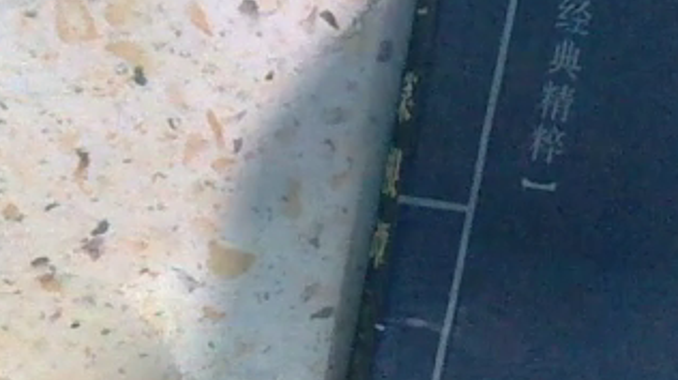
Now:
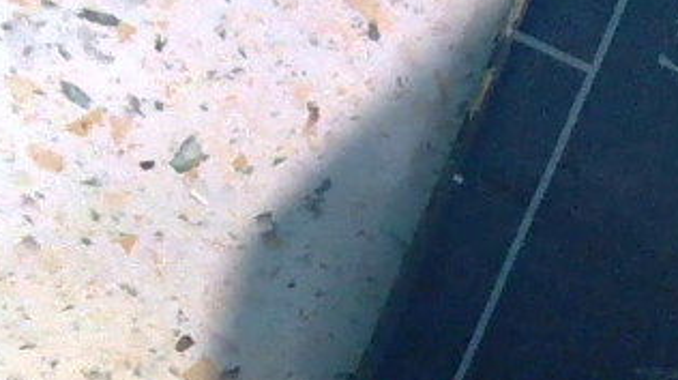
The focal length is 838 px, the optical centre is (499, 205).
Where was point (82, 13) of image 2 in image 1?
out of view
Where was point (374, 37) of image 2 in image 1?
[140, 82]
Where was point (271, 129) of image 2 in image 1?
[40, 177]
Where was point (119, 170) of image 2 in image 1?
out of view
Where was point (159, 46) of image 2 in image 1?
out of view
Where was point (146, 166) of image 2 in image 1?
out of view
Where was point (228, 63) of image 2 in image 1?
out of view
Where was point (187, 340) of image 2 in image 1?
out of view
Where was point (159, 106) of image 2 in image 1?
out of view
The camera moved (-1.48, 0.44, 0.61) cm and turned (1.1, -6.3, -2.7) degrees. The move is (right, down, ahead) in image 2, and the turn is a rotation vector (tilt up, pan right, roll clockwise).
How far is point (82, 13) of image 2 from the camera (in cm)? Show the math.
In image 1: out of view, so can't triangulate
Estimated depth ≈ 7.7 cm
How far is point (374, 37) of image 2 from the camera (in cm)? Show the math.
In image 1: (140, 82)
Lens distortion: small
Without the rotation = (140, 82) rotated by (-1.1, 6.3, 2.7) degrees = (251, 89)
Shift in x = 251 − 374 = -123 px
Pixels from centre = 251 − 499 = -248 px
Depth = (focal length × move right − pixels from centre × move ahead) ÷ shift = (838 × (-1.48) − (-248) × 0.61) ÷ (-123) = (-1240.24 − (-151.28)) ÷ (-123) = -1088.96 ÷ (-123) = 8.9 cm
